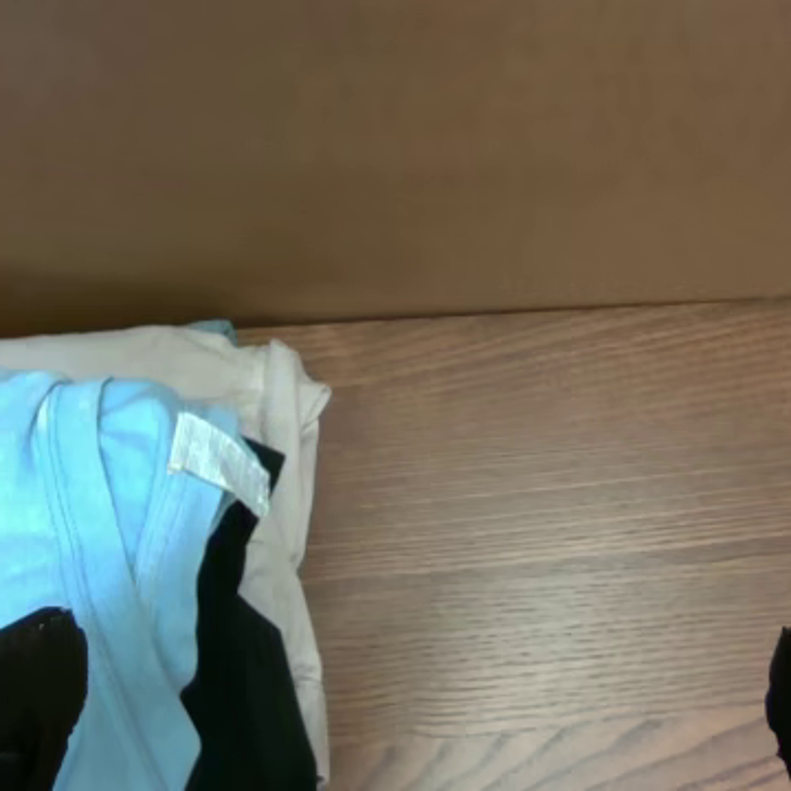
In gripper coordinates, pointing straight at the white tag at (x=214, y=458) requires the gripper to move down.
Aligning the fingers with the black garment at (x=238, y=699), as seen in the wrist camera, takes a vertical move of 16.1 cm down.
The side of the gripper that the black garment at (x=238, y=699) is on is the left.
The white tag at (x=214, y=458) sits 20.0 cm from the gripper's fingertips.
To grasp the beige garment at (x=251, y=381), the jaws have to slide left.
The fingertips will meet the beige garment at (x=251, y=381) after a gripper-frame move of 9.8 cm left, 8.9 cm down and 27.8 cm forward.
